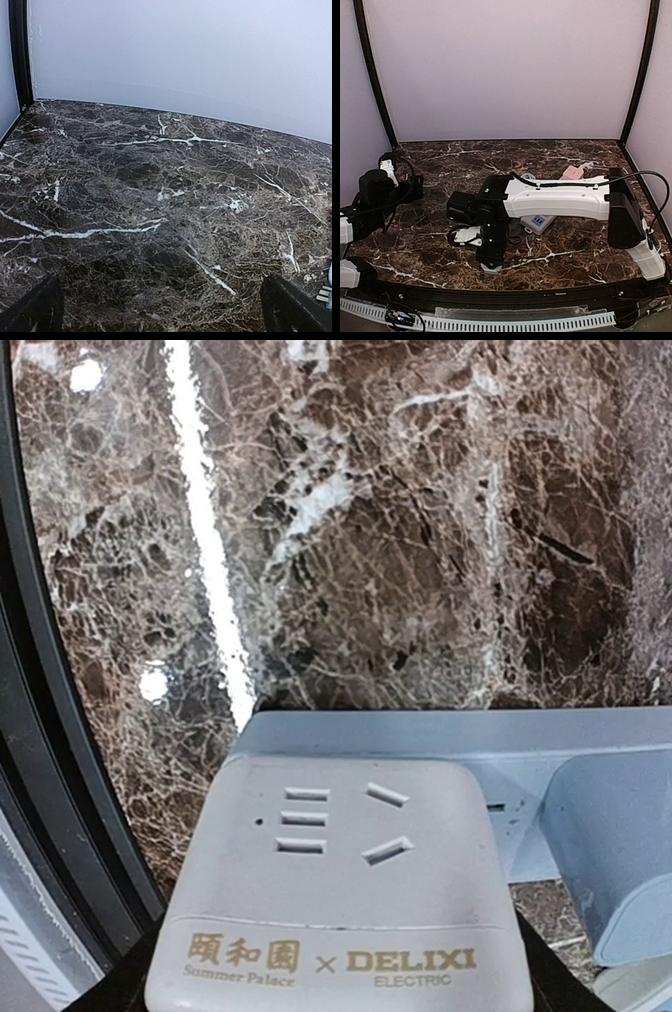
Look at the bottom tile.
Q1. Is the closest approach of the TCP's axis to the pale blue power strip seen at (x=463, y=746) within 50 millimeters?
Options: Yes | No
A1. Yes

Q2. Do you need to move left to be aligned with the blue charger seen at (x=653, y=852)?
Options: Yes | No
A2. No

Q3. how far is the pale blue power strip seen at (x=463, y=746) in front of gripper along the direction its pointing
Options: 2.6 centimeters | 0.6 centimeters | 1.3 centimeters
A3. 2.6 centimeters

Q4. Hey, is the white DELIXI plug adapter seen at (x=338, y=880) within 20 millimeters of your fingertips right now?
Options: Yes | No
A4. No

